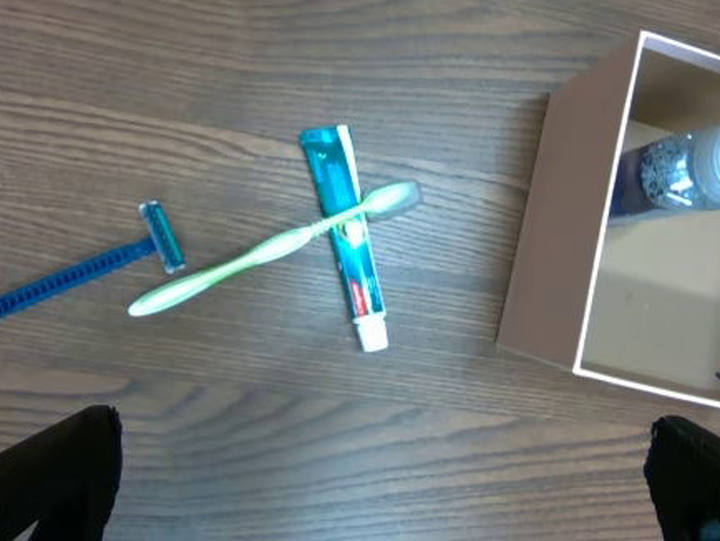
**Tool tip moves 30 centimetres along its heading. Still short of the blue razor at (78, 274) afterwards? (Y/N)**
N

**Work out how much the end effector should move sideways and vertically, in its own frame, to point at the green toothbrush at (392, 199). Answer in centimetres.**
0.3 centimetres right / 5.2 centimetres down

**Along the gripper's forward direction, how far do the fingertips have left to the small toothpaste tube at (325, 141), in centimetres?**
around 27.1 centimetres

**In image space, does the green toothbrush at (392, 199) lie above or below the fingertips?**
above

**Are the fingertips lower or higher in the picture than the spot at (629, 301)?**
lower

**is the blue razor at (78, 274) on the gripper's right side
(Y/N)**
N

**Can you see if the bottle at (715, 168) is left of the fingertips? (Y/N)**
N

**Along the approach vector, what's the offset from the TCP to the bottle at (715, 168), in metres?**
around 0.179 metres

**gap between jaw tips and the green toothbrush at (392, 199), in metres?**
around 0.251 metres

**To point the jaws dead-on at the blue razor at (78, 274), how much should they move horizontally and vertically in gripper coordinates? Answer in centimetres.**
18.2 centimetres left / 8.3 centimetres down

